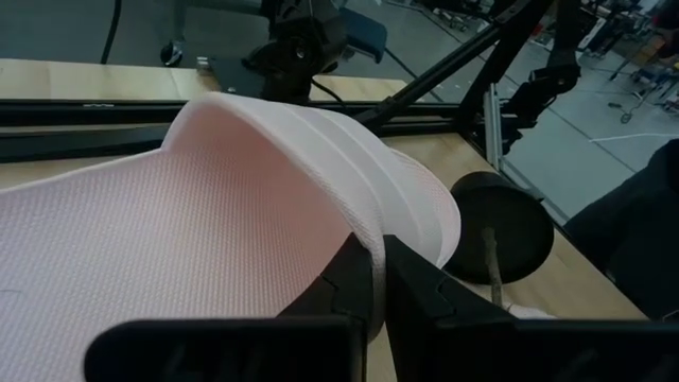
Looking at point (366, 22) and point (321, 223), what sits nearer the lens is point (321, 223).
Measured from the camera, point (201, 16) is 239.2 centimetres away.
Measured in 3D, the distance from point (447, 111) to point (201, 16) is 236.8 centimetres.
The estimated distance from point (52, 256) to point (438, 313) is 14.7 centimetres.
